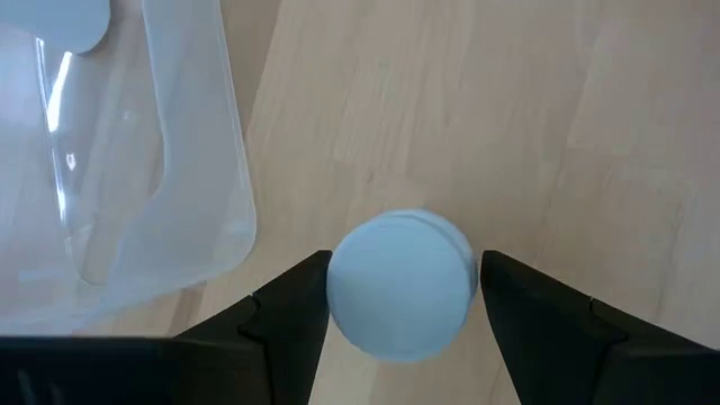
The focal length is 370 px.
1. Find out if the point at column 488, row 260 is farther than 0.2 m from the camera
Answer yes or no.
no
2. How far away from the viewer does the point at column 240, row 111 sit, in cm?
18
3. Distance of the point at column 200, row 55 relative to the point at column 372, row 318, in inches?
7
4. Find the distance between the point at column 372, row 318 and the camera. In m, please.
0.10
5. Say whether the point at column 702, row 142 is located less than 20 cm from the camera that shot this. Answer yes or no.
yes
